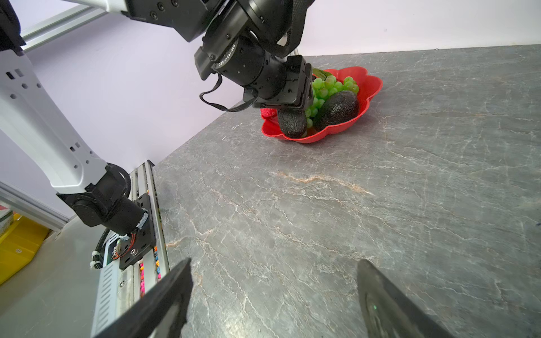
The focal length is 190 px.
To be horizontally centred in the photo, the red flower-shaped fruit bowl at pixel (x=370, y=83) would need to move left.
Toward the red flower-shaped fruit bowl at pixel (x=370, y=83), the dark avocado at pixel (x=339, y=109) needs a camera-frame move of 7.2 cm to the right, 5.5 cm up and 2.9 cm forward.
